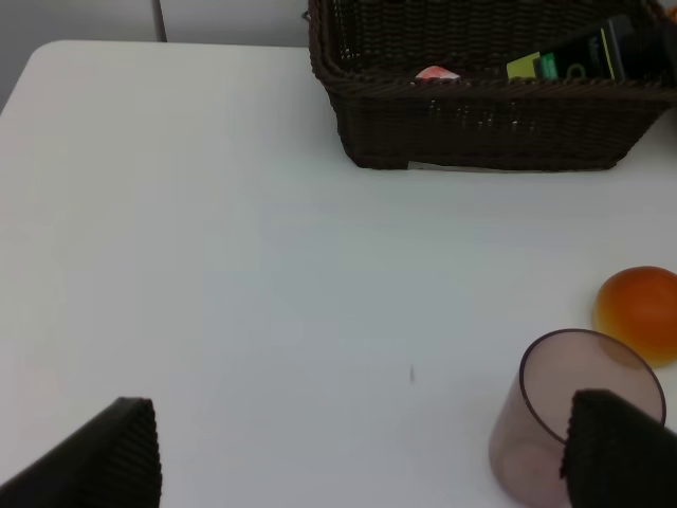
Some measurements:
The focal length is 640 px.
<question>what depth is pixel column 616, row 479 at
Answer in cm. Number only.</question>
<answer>10.3</answer>
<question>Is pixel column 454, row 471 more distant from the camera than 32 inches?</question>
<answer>No</answer>
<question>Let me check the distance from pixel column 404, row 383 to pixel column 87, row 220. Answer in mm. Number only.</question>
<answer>269</answer>
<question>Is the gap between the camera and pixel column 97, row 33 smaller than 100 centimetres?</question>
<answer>Yes</answer>
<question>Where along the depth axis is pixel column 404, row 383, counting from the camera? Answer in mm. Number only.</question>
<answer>413</answer>
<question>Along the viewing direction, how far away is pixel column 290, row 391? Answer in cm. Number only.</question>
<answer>40.6</answer>
